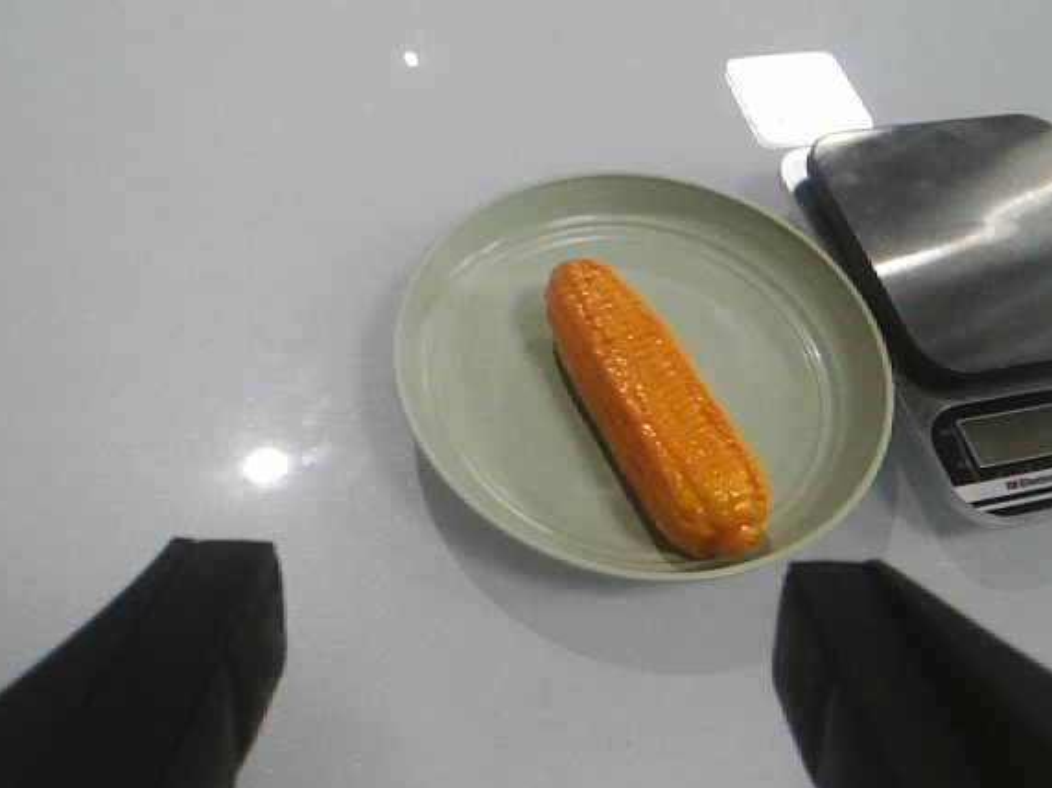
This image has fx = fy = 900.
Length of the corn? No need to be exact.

approx. 134 millimetres

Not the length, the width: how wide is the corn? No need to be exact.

approx. 42 millimetres

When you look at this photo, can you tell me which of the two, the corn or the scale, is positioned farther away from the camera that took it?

the scale

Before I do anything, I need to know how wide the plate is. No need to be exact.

approx. 194 millimetres

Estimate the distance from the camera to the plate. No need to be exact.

approx. 395 millimetres

